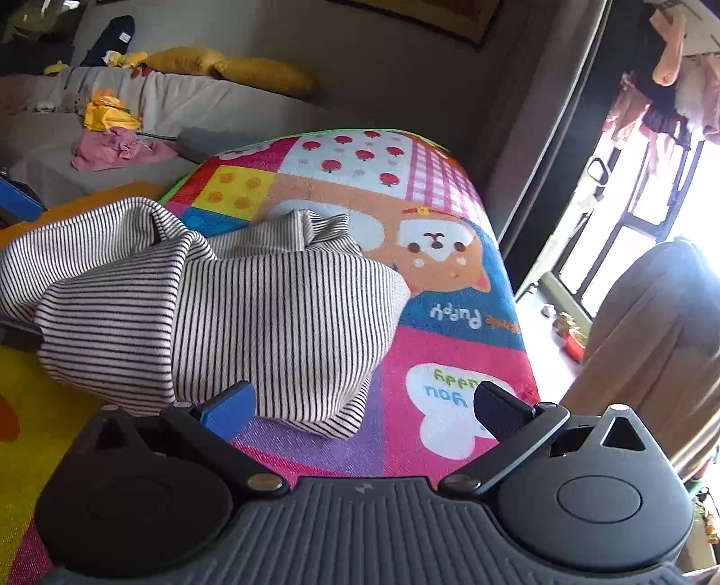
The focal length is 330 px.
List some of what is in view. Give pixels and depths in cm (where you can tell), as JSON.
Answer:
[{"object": "striped garment", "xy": [248, 315], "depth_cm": 18.3}, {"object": "mat", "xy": [450, 351], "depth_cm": 36.6}, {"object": "pale sofa", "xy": [189, 104], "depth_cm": 104.4}, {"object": "bright window", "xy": [652, 202]}, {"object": "yellow cloth", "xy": [108, 114], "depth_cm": 88.3}, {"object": "pink cloth", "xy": [117, 150], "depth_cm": 67.4}]

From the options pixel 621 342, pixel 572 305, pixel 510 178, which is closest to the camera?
pixel 510 178

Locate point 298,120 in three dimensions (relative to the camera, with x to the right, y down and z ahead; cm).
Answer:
(-24.1, -65.8, 103.7)

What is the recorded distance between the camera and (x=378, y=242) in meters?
0.428

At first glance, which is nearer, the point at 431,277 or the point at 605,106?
the point at 431,277

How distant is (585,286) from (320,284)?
9.914ft

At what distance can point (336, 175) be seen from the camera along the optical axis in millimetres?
470

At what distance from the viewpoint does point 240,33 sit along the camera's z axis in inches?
42.90

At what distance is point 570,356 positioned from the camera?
210.9 cm

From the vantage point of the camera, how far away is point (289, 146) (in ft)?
1.626

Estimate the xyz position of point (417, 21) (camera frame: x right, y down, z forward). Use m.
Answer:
(0.203, -1.156, 0.982)

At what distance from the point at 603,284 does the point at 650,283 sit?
1.987m

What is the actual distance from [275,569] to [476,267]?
0.436 meters

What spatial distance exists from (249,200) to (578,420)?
1.478 ft

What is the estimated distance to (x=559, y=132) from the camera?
539 mm

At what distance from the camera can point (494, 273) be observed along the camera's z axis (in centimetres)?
44.0

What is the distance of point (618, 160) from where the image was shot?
7.381 ft

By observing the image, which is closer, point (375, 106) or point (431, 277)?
point (431, 277)
